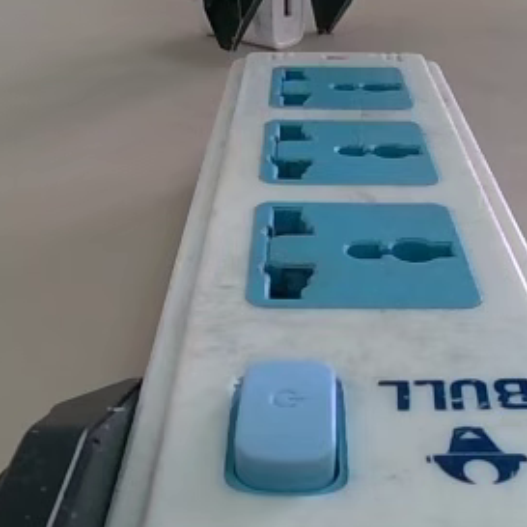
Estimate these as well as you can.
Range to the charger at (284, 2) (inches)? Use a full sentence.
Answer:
From the viewpoint of this photo, the charger at (284, 2) is 12.5 in away.
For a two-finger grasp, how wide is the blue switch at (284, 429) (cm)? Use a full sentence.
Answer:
The physical width of the blue switch at (284, 429) comes out to 1.2 cm.
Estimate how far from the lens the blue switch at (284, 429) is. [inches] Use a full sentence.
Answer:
In this image, the depth of the blue switch at (284, 429) is roughly 3.2 in.
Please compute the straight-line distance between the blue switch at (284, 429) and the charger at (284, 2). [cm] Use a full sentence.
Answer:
A straight line from the blue switch at (284, 429) to the charger at (284, 2) would be 28.1 cm long.
